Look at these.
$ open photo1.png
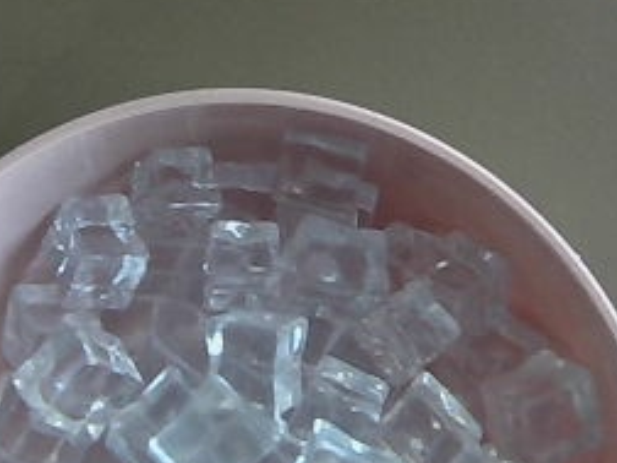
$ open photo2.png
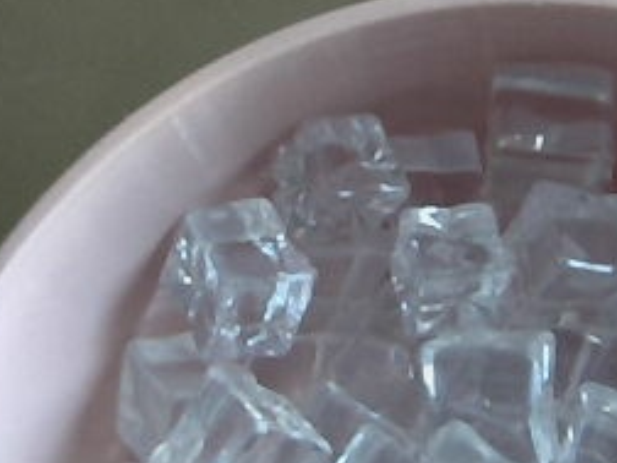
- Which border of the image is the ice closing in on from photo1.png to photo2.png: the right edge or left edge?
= left edge
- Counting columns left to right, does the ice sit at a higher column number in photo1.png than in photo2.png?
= yes
